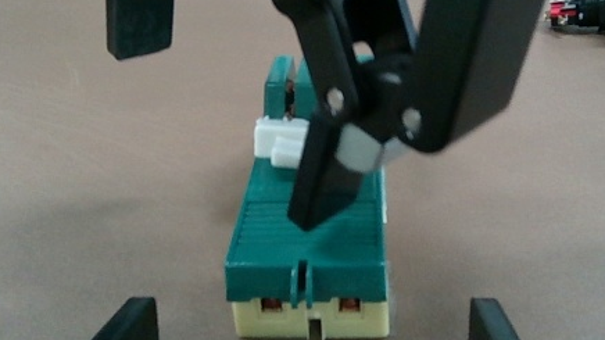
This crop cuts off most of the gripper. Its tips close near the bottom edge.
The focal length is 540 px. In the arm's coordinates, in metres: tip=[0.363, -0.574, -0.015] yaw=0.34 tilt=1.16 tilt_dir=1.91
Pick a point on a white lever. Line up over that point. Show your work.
White lever: at (283, 139)
Going straight down, the gripper lands at: (313, 330)
Error right in the picture ≈ -0.007 m
Error up in the picture ≈ 0.027 m
Picture right, in the arm's axes = (cos(yaw), sin(yaw)) = (cos(0.34), sin(0.34)) = (0.943, 0.333)
Picture up, in the arm's axes = (-sin(yaw), cos(yaw)) = (-0.333, 0.943)
Move = error right × picture right + error up × picture up = -0.007 × (0.943, 0.333) + 0.027 × (-0.333, 0.943) = (-0.016, 0.023) m
Target = tip + move = (0.363, -0.574) + (-0.016, 0.023) = (0.347, -0.551) m
Length of the move = √((-0.016)² + 0.023²) = 0.028 m
Lined up to begin with (within 0.02 m)? 0.028 ≥ 0.02, so no
